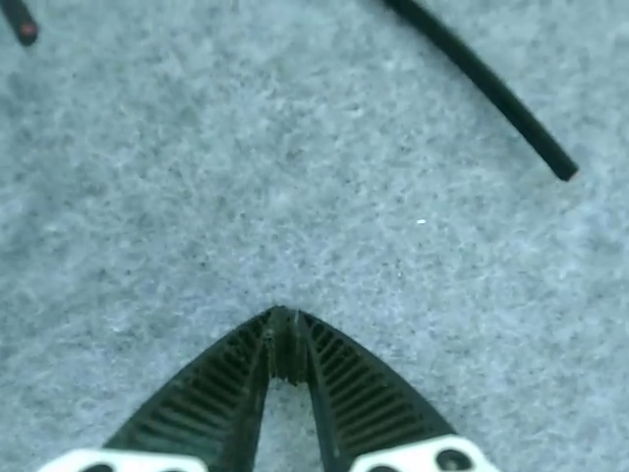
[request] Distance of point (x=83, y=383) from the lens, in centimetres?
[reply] Somewhere near 12.0 centimeters.
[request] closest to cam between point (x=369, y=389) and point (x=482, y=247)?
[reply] Point (x=369, y=389), I think.
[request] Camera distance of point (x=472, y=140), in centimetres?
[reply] Point (x=472, y=140) sits about 11.1 centimeters away.
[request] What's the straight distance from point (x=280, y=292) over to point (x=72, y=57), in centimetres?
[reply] Approximately 7.6 centimeters.
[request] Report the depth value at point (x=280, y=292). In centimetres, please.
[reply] About 11.7 centimeters.
